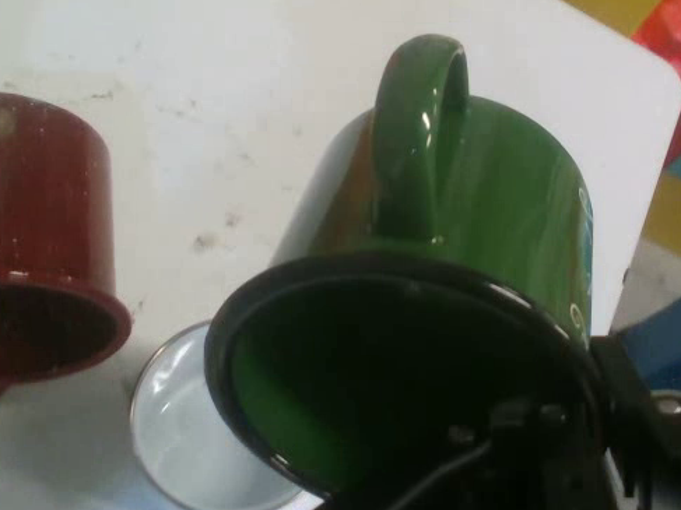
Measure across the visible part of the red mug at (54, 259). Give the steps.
True size ≈ 11.4 cm
Edge pixels: (54, 106), (54, 376)
Size in pixels = 376 - 106 = 270 px
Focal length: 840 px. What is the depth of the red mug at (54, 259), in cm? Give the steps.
Distance from the camera = focal length × true size / size in pixels = 840 × 11.4 / 270 = 35.5 cm
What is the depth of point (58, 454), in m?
0.393
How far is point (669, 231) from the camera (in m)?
1.227
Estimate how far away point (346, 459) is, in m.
0.202
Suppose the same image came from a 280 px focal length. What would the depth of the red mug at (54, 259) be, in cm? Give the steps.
Distance from the camera = focal length × true size / size in pixels = 280 × 11.4 / 270 = 11.8 cm
